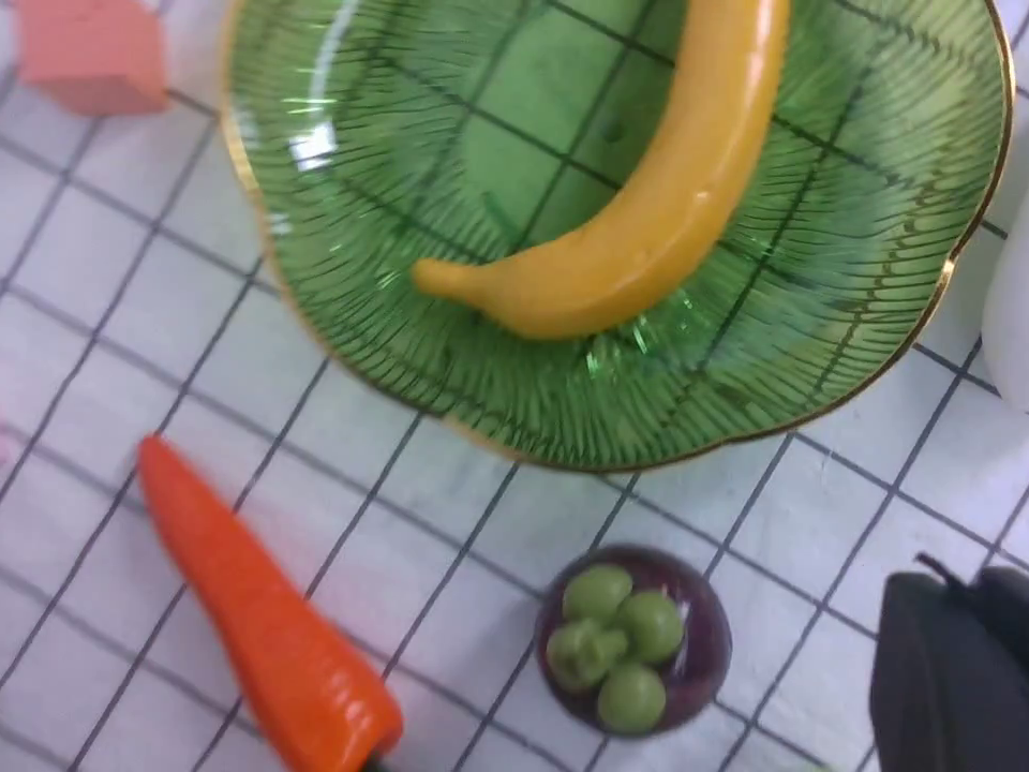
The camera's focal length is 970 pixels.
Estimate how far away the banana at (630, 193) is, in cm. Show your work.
True span ≈ 13.1 cm
Edge pixels: (497, 322), (786, 44)
Span in pixels = √((786 - 497)² + (322 - 44)²) = 401 px
Depth = focal length × true span / span in pixels = 970 × 13.1 / 401 = 31.7 cm
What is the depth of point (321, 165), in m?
0.348
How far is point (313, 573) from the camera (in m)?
0.360
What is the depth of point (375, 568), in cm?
35.8
